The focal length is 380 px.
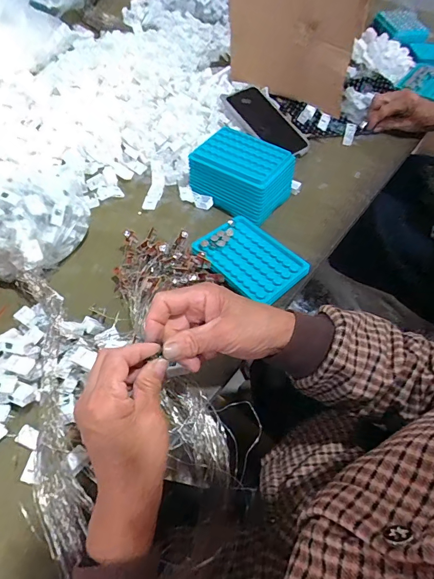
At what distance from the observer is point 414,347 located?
382 mm

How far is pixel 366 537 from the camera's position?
0.232 m

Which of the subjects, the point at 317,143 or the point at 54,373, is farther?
the point at 317,143

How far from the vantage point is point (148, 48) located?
30.00 inches

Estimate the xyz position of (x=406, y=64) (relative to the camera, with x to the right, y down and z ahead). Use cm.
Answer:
(40.7, -48.4, 81.0)

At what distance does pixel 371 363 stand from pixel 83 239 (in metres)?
0.400

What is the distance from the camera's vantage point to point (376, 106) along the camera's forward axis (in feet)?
2.149

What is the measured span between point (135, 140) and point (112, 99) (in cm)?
11.9

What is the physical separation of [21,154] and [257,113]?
0.416 meters

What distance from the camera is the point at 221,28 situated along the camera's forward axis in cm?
91.4

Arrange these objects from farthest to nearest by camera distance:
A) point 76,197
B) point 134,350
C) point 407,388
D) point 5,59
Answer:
point 5,59
point 76,197
point 407,388
point 134,350

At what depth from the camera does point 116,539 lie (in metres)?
0.260

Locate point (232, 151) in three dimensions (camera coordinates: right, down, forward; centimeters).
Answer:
(2.3, -20.1, 54.8)

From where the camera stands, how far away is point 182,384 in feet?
1.335

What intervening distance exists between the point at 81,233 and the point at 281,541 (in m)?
0.434

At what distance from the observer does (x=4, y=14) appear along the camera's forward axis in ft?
2.481

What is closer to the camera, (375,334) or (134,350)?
(134,350)

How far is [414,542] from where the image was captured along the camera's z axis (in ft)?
0.701

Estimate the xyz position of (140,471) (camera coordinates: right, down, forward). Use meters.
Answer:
(-0.056, 0.134, 0.276)

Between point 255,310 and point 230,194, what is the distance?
0.861ft

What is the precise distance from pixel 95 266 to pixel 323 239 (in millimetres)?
328

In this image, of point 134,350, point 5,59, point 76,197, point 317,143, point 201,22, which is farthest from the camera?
point 201,22

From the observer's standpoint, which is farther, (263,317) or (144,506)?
(263,317)
